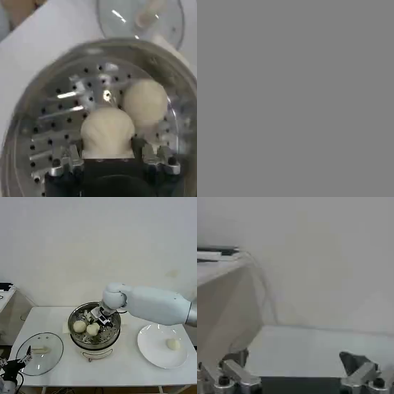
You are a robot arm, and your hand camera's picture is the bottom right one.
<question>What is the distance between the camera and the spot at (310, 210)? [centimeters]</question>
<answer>Depth: 64.4 centimeters.</answer>
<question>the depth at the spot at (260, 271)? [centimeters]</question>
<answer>Somewhere near 70.7 centimeters.</answer>
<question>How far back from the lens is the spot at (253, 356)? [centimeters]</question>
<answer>Looks like 56.0 centimeters.</answer>
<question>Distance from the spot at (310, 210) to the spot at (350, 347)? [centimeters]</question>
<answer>Around 37.8 centimeters, point to point.</answer>
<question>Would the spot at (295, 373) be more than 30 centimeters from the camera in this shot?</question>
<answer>Yes</answer>
